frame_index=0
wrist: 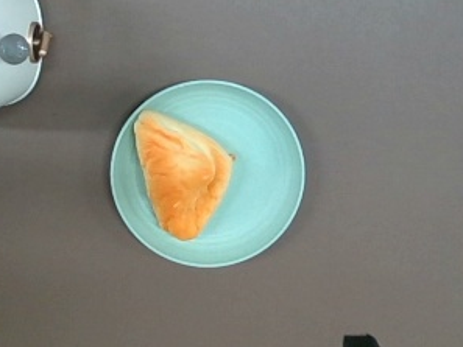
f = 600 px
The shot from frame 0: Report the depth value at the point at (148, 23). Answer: About 23.5 inches.
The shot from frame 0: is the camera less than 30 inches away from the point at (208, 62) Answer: Yes.
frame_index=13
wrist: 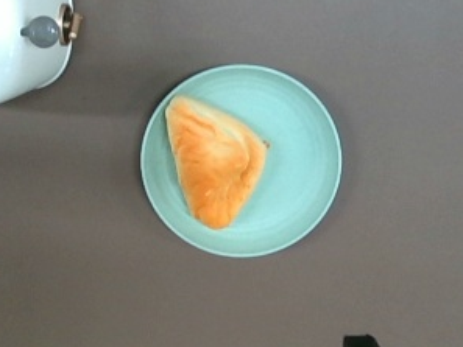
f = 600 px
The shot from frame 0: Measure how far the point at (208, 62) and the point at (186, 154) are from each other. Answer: Close to 3.9 inches.
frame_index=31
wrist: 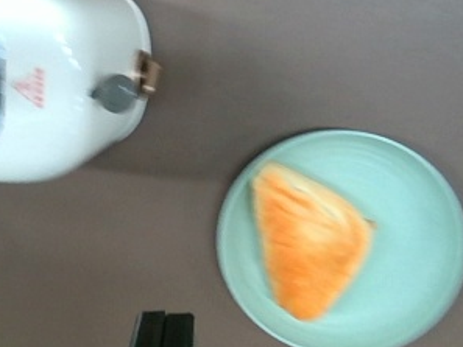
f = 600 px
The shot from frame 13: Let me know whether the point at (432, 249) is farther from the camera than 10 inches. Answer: Yes.
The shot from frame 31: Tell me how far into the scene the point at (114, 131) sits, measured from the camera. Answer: It's roughly 17.4 inches from the lens.
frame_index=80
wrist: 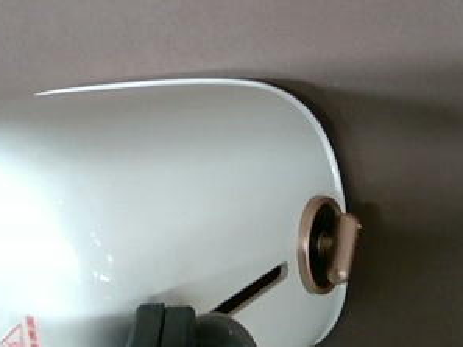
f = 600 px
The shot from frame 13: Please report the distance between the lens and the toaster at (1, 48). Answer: The camera is 17.1 inches from the toaster at (1, 48).
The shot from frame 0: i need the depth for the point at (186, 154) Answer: That's 23.1 inches.
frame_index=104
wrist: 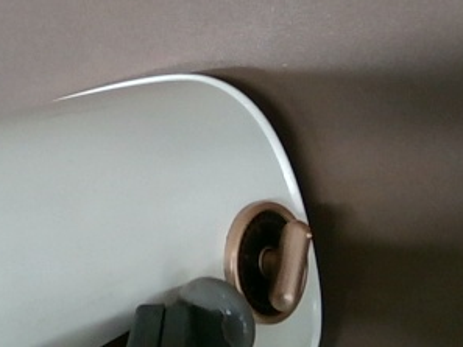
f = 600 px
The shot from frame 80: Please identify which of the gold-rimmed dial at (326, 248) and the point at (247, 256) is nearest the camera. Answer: The point at (247, 256), it seems.
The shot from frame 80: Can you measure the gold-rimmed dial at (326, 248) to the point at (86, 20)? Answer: That's roughly 7.9 inches.
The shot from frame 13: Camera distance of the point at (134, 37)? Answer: It's roughly 23.0 inches from the lens.
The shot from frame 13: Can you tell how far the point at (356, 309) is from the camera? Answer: About 26.2 inches.
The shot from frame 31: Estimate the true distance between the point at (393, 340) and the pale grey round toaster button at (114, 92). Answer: About 12.8 inches apart.
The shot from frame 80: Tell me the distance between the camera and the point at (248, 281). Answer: About 7.9 inches from the camera.
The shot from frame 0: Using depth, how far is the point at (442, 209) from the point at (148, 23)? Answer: They're about 14.5 inches apart.
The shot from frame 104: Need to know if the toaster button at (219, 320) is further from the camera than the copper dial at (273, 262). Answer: No.
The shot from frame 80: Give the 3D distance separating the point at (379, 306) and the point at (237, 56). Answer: 5.4 inches
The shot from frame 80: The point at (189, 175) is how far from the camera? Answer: 7.5 inches, roughly.
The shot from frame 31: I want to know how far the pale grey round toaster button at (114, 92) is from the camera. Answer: 14.3 inches.
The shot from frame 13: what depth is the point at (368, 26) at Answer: That's 22.8 inches.
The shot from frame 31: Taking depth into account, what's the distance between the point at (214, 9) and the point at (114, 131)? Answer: That's roughly 5.2 inches.
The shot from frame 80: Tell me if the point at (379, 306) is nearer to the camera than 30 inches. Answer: Yes.
